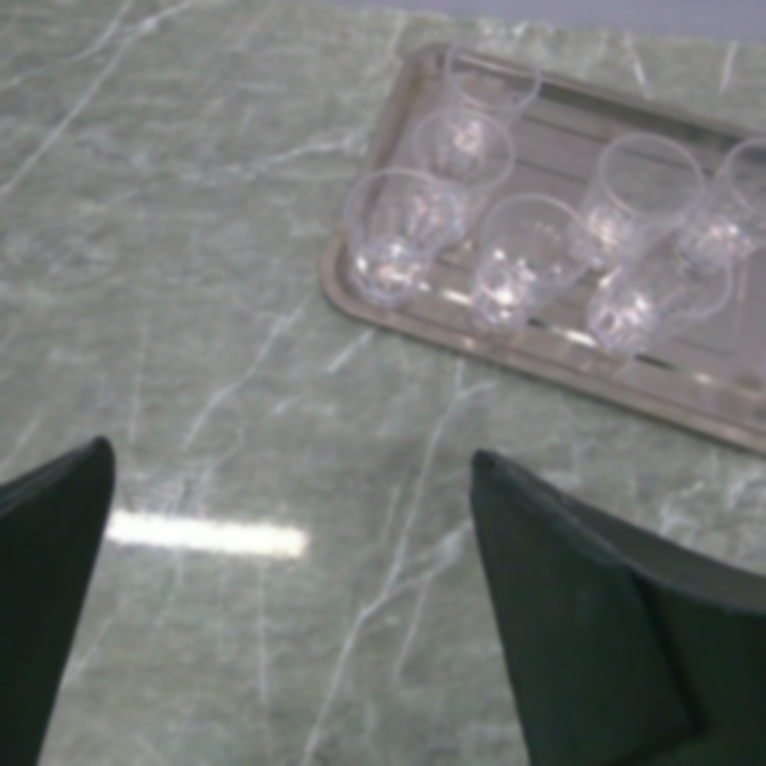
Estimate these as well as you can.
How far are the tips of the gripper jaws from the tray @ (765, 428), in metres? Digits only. 0.385
